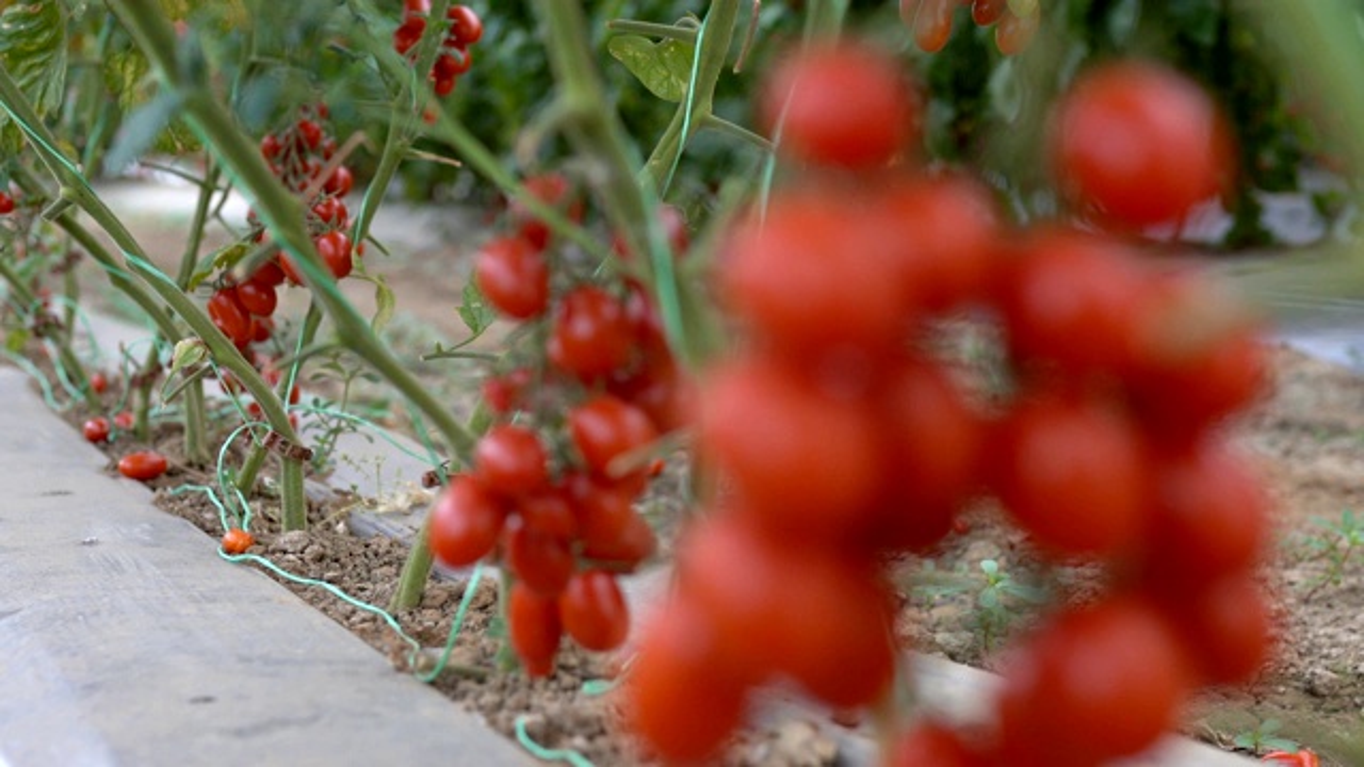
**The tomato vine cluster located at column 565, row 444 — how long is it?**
around 20 cm

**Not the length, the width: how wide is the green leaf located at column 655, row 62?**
Roughly 3 cm.

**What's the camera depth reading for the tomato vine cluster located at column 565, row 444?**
The depth is 95 cm.

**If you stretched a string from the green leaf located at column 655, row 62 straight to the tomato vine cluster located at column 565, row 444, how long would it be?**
Just about 44 cm.

